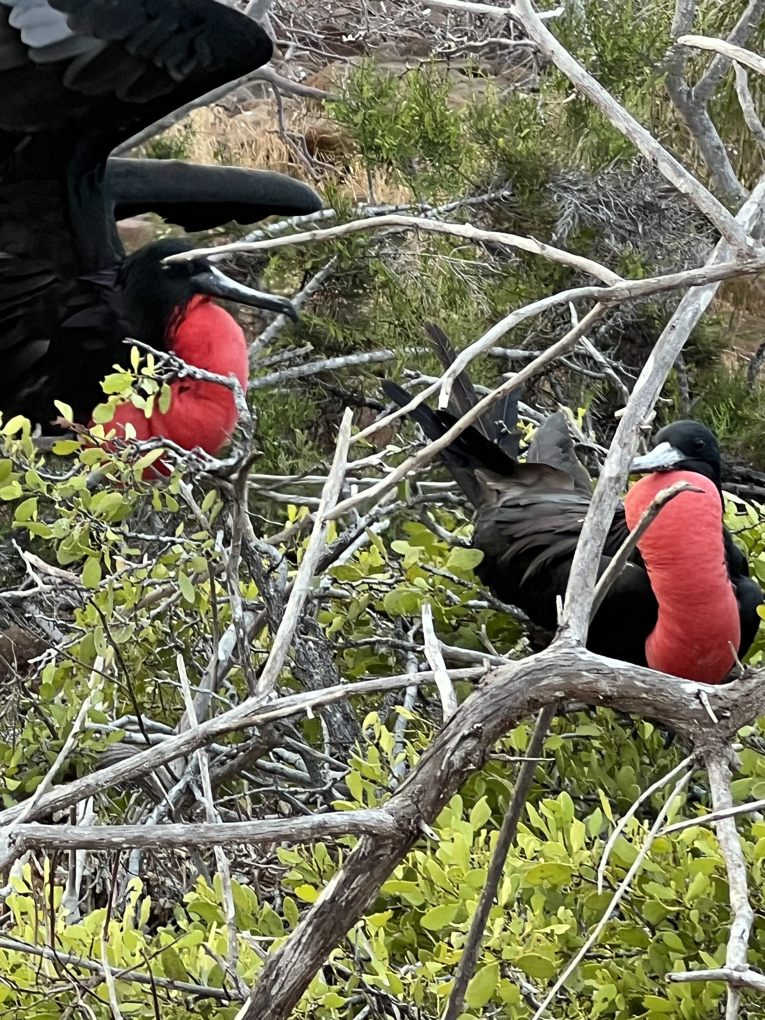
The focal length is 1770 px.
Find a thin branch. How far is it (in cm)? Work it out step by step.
Position in the image: (417, 226)
Edges: (163, 259), (619, 277)
Size in the image = sqrt((619 - 163)**2 + (277 - 259)**2) = 456 px
Physical size ~ 45.0 cm
Distance = focal length * physical size / size in the image = 1770 * 45.0 / 456 = 174.7 cm
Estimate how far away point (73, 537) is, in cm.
220.9
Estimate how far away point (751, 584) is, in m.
2.633
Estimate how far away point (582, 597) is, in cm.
174.3
